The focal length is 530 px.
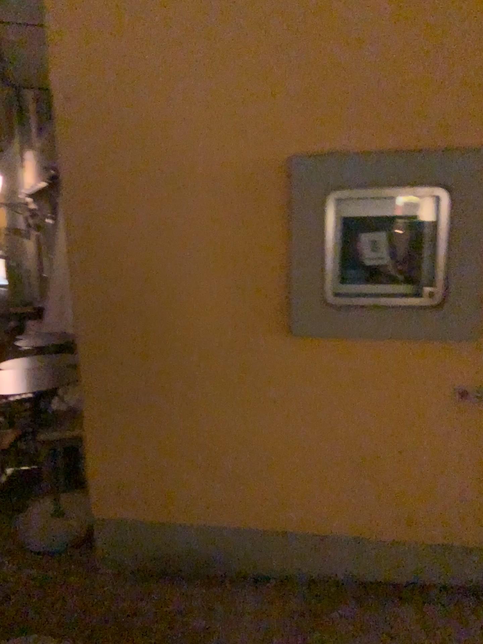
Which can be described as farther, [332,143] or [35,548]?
[35,548]

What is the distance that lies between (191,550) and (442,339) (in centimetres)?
147

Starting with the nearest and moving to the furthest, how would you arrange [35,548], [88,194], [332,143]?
[332,143] < [88,194] < [35,548]

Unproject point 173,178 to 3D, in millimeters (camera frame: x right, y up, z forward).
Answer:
(-269, 549, 2145)

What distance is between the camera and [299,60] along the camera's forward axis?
199 cm

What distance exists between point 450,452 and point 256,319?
974 millimetres

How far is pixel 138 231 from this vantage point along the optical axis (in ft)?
7.24

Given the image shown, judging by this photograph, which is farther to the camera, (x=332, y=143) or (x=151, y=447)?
(x=151, y=447)

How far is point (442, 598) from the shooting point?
218 cm

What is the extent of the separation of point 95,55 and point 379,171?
3.92ft

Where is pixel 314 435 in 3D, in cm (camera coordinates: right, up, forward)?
(32, -51, 228)

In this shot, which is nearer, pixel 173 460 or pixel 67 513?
pixel 173 460

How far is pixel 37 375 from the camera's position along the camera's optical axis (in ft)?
13.0

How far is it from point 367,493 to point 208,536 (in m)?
0.75

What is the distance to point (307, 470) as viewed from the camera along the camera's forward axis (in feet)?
7.59

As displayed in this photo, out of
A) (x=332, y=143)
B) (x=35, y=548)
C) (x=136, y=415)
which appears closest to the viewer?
(x=332, y=143)

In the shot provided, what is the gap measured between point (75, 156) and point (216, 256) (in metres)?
0.71

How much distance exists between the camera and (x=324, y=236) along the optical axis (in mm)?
2123

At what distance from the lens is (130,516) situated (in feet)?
8.10

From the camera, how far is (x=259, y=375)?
225 cm

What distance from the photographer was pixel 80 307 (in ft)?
7.59

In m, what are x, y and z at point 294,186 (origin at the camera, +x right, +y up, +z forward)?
(0.20, 0.49, 2.02)

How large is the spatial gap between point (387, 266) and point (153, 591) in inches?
67.8
